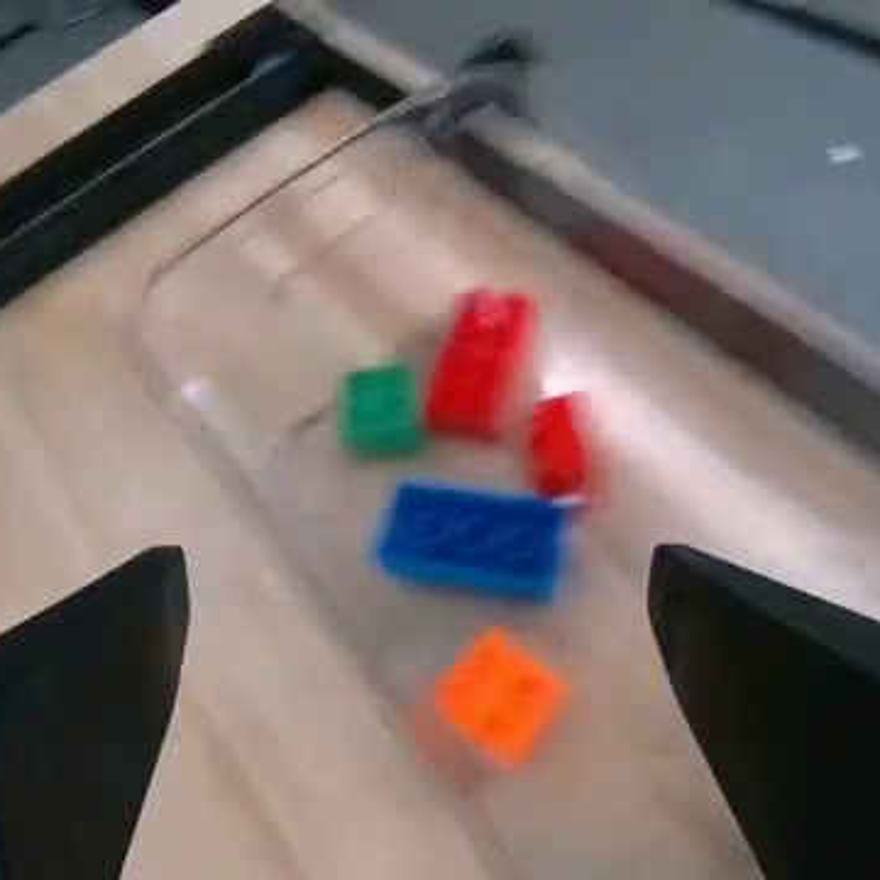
**Work out how far left or right the blue two-by-four brick is from the claw.**
32 mm to the right

**Could you tell me the side and height adjustment to line the gripper up with the orange cube?**
37 mm to the right, 115 mm down

**fingertips to the blue two-by-four brick, forward component along the gripper's pointing direction only?**
~161 mm

